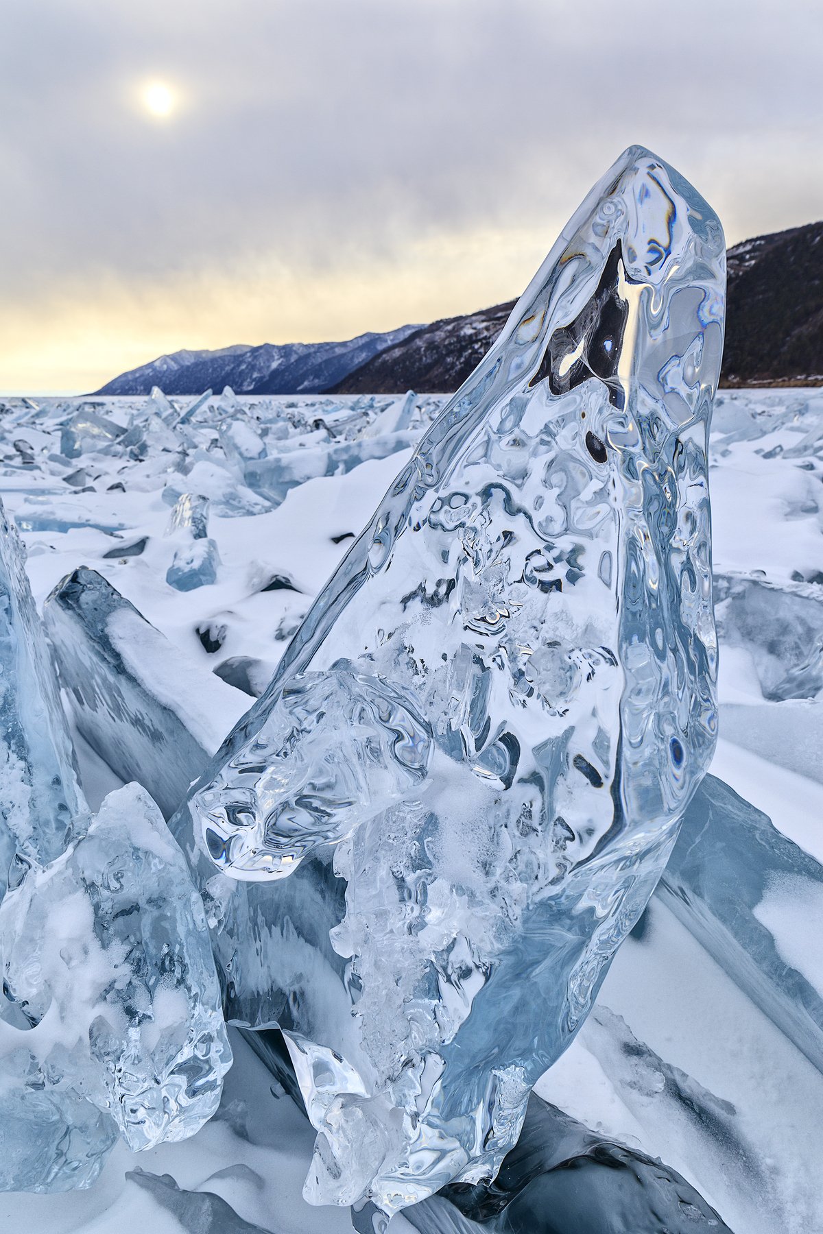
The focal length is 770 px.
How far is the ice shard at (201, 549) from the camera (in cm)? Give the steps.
Opposite edges: (192, 493), (187, 591)
Physical size ≈ 24.8 cm
Apparent size = sqrt((192 - 187)^2 + (591 - 493)^2) = 98 px
Distance = focal length * physical size / apparent size = 770 * 24.8 / 98 = 194.9 cm
